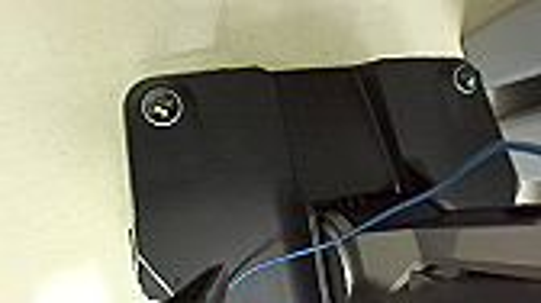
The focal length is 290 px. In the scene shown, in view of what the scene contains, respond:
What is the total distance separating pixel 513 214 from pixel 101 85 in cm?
75.1

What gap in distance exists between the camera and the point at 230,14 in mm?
759

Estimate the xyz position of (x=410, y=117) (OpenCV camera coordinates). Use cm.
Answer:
(24.0, -5.8, 50.0)

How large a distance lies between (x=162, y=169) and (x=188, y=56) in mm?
414

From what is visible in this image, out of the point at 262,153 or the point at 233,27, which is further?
the point at 233,27

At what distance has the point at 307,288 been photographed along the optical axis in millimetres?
376

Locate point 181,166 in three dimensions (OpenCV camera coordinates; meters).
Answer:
(-0.123, 0.020, 0.405)

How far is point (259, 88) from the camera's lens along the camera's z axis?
0.449 meters

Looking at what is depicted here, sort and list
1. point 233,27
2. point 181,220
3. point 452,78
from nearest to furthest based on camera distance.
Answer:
point 181,220
point 452,78
point 233,27

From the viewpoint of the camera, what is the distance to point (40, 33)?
65.3cm

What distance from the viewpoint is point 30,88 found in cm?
63.5

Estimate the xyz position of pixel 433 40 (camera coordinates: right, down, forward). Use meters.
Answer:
(0.507, -0.348, 0.910)

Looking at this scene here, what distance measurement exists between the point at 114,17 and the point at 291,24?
44.1 cm

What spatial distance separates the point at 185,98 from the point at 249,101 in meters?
0.094

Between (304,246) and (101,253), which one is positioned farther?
(101,253)

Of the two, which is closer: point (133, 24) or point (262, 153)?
point (262, 153)

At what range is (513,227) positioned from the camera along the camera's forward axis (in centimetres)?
20.3

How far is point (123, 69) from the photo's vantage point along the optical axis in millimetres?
680

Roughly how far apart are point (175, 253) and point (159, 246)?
22 millimetres

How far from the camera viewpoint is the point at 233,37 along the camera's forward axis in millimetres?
753

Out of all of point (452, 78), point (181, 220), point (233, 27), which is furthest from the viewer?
point (233, 27)

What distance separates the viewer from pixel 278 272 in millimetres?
382

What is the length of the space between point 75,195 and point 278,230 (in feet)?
1.589
